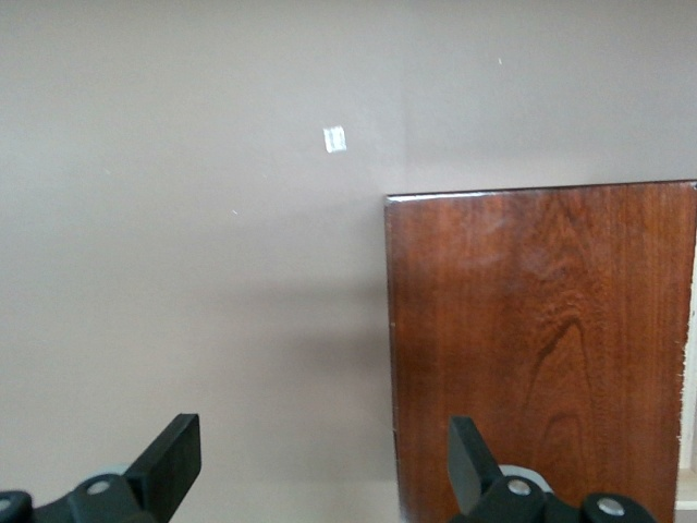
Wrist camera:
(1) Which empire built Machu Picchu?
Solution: The Inca Empire
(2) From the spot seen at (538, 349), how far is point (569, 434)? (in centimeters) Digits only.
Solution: 8.8
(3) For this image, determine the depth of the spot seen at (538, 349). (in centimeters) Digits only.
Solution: 37.1
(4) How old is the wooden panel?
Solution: I can't tell its age from the photo.
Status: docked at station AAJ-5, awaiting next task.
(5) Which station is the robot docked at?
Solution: Station AAJ-5
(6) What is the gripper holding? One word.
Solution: Nothing
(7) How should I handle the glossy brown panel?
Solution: Grip it gently by its edges so the shiny surface doesn't get scratched.
